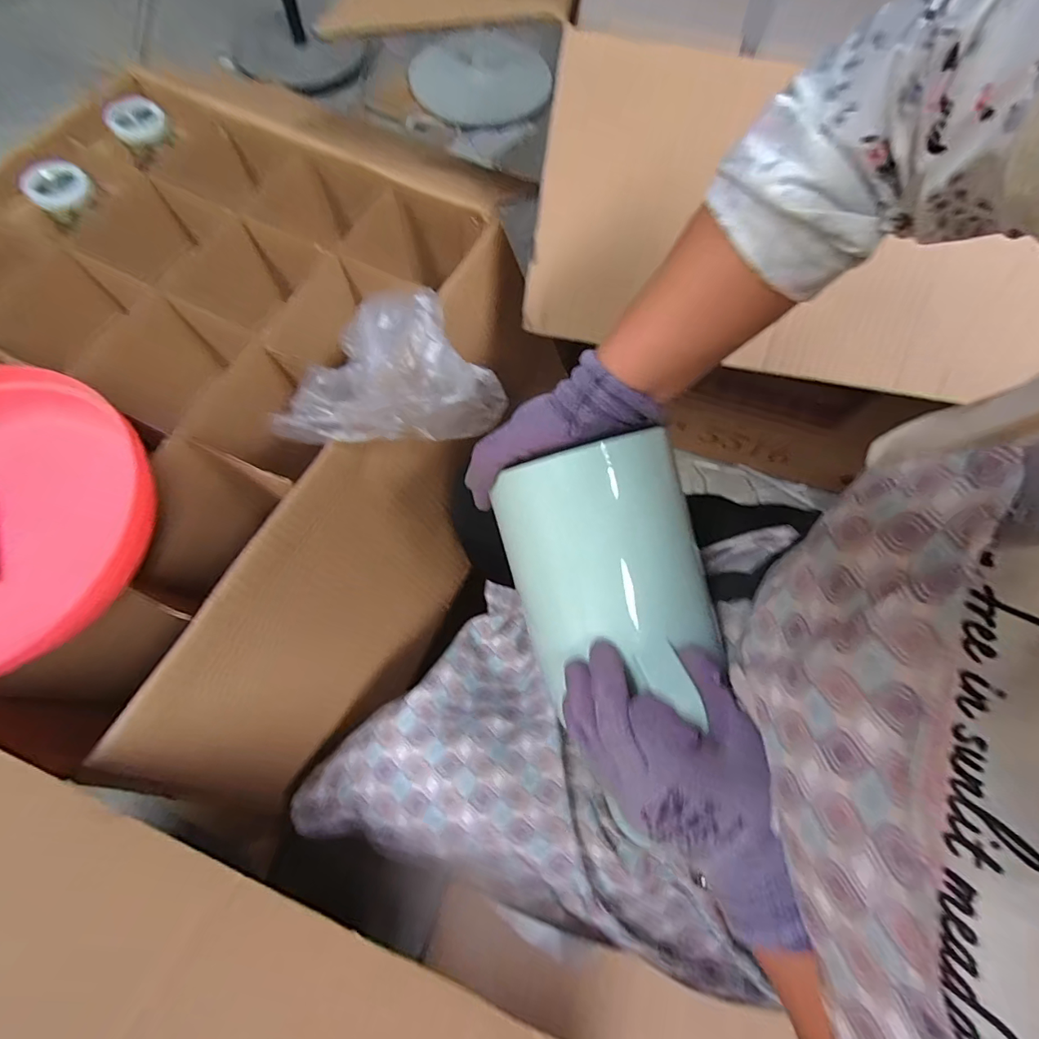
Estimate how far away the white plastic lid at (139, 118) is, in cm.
55.0
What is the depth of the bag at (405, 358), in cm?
44.4
